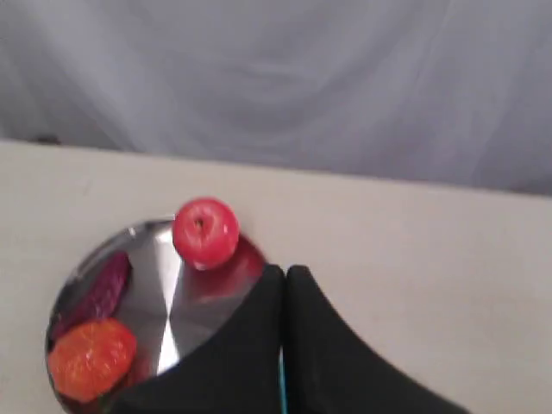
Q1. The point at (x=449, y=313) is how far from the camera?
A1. 530 millimeters

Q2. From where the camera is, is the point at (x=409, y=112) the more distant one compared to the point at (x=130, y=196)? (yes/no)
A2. Yes

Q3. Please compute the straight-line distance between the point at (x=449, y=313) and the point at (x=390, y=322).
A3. 76 millimeters

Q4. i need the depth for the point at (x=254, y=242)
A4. 586 millimeters

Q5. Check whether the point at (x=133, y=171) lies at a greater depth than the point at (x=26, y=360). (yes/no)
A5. Yes

